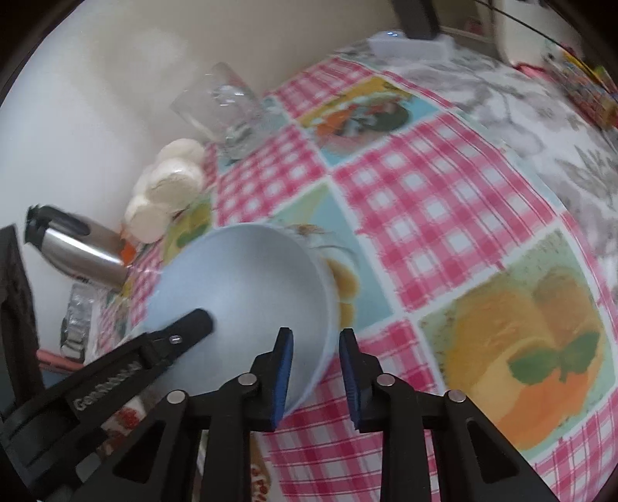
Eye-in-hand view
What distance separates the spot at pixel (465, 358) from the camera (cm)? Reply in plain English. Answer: Seen from the camera, the spot at pixel (465, 358) lies at a depth of 9.8 centimetres.
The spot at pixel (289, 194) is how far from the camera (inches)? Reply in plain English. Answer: Relative to the camera, the spot at pixel (289, 194) sits at a depth of 7.6 inches.
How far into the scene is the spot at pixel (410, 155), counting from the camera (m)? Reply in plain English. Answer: The distance from the camera to the spot at pixel (410, 155) is 0.150 metres.
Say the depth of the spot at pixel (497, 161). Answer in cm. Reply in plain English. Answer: The depth of the spot at pixel (497, 161) is 11.4 centimetres.
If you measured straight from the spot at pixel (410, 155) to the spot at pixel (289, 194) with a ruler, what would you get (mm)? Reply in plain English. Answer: The segment joining the spot at pixel (410, 155) and the spot at pixel (289, 194) has a length of 104 millimetres.
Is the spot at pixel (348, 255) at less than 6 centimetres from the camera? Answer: No.
